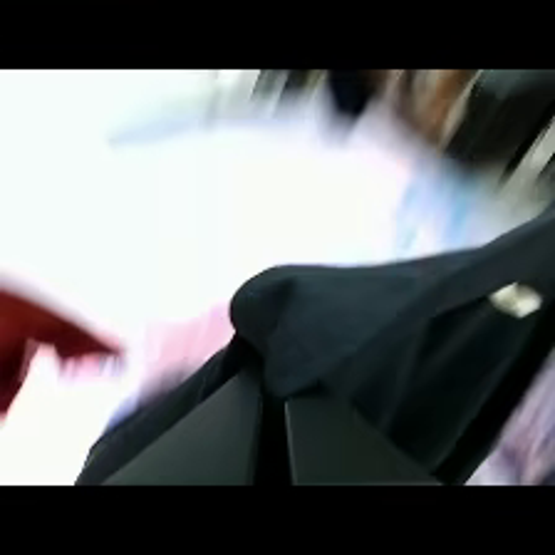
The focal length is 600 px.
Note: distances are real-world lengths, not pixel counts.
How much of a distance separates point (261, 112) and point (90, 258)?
0.496 metres

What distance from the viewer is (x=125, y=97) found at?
41.73 inches

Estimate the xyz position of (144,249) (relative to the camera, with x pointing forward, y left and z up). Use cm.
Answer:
(86.5, 16.5, 5.5)

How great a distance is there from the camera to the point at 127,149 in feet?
3.215

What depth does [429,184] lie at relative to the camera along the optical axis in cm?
112.9

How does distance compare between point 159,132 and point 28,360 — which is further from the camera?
point 159,132

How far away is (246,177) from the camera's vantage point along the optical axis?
1.014 metres

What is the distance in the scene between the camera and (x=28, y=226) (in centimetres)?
82.0

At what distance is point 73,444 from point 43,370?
0.100 metres

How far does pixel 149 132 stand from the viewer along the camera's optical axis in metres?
1.022

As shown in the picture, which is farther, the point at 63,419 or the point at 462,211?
the point at 462,211

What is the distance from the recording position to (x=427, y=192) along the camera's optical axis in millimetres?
1113

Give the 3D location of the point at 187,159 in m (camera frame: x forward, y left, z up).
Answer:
(1.005, 0.121, 0.215)

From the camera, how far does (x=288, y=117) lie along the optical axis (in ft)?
3.794

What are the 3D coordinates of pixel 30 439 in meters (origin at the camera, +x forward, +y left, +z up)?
(0.642, 0.246, -0.165)

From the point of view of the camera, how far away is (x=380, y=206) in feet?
3.448

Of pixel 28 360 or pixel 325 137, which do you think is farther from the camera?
pixel 325 137

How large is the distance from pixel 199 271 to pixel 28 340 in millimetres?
258

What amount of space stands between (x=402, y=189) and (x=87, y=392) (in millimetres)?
686

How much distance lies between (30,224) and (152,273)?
0.180m

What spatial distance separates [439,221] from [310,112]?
13.43 inches
